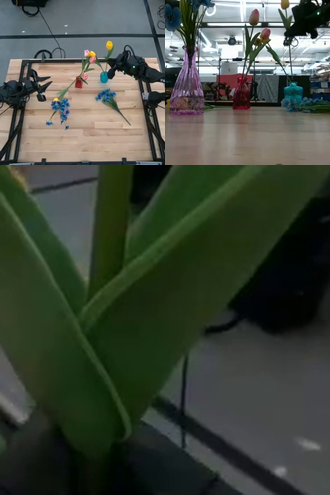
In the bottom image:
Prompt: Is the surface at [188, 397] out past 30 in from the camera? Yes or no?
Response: Yes.

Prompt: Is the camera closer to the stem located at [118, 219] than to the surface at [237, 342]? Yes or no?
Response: Yes.

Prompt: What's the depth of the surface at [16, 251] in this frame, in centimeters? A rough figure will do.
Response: 8 cm.

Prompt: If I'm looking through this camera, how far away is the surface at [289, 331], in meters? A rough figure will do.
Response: 2.39 m.

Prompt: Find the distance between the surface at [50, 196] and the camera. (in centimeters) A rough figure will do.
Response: 319 cm.

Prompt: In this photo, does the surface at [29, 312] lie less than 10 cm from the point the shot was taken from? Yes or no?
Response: Yes.

